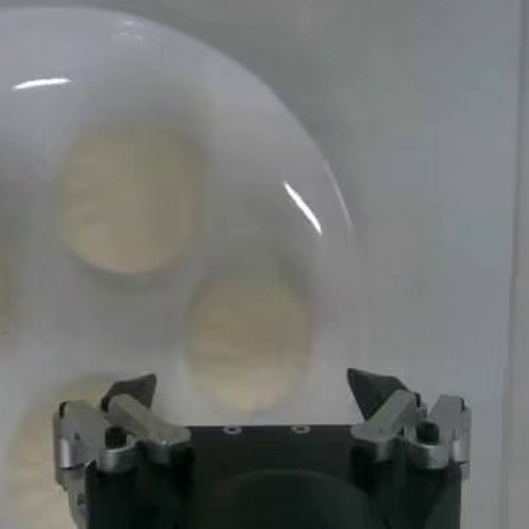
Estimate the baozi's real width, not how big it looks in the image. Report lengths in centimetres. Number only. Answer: 7.7
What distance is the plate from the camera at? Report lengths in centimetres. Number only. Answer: 30.2
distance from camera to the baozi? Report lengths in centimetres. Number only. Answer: 26.8
